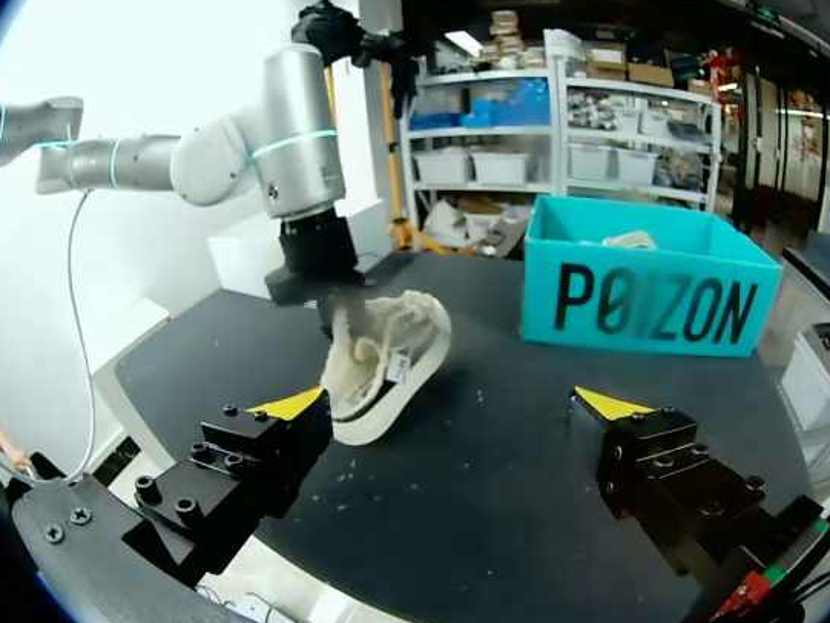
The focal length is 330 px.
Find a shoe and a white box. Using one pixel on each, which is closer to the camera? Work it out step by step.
Shoe: at (375, 373), depth ≈ 35.3 cm
White box: at (500, 169), depth ≈ 223.4 cm
Depths: 35.3 < 223.4
Answer: shoe
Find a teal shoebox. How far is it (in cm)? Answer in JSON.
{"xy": [698, 293], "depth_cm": 34.4}
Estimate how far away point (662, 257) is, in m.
0.346
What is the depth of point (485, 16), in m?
2.554
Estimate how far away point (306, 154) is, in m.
0.284
